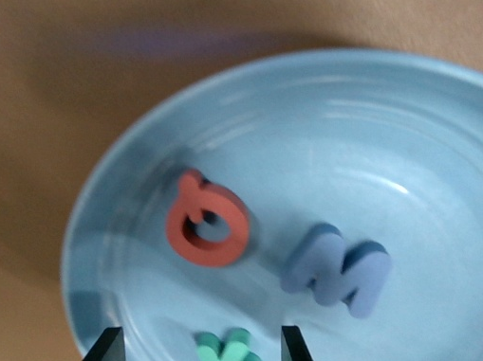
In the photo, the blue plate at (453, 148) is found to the right of the gripper.
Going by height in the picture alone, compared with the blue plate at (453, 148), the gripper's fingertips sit lower.
